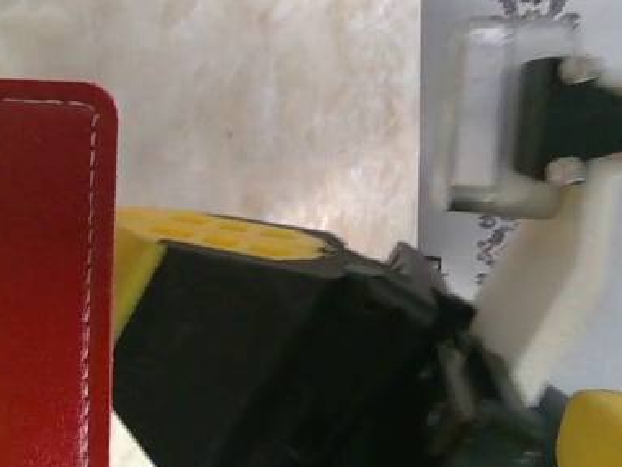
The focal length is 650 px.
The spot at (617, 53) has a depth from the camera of 20.1 inches.
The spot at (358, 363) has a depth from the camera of 5.4 inches.
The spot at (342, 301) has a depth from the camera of 5.3 inches.
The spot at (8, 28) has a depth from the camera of 6.4 inches.
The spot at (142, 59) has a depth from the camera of 8.4 inches.
